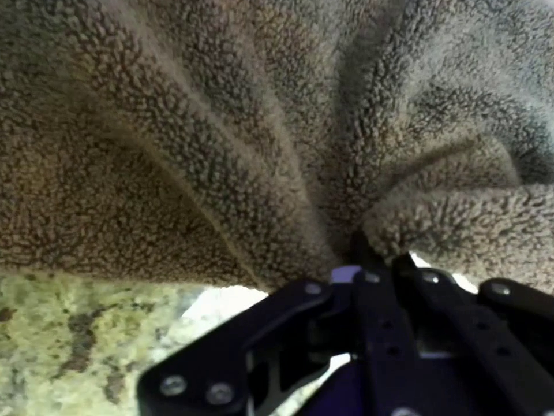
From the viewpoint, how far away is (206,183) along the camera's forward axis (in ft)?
0.532

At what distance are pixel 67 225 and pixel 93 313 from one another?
53 millimetres

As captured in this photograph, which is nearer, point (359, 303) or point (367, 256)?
point (359, 303)

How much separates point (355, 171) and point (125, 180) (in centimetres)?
9.2

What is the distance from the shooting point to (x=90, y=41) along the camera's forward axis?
0.515ft

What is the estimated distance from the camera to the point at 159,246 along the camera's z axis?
0.179 metres

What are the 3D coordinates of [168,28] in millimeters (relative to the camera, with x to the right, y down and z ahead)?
(-41, -68, 164)

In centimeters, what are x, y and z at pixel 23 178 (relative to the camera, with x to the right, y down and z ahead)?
(-9.6, -1.1, 16.7)

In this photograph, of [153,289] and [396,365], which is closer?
[396,365]

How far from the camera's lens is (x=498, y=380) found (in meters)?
0.076

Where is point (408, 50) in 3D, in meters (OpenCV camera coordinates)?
(0.050, -0.060, 0.158)

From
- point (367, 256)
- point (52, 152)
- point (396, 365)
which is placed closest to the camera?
point (396, 365)

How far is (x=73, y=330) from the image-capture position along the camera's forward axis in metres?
0.204

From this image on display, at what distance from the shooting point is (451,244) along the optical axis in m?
0.151

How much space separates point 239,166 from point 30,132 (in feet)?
0.260

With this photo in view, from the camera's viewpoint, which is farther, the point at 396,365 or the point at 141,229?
the point at 141,229

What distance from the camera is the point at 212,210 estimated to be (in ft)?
0.545

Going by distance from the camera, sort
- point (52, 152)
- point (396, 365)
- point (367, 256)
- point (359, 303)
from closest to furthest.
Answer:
point (396, 365) → point (359, 303) → point (367, 256) → point (52, 152)

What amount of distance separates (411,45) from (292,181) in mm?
69

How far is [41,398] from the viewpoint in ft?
0.661

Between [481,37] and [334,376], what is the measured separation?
146mm

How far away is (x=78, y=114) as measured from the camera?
0.544ft

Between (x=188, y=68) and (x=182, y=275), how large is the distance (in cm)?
8.3
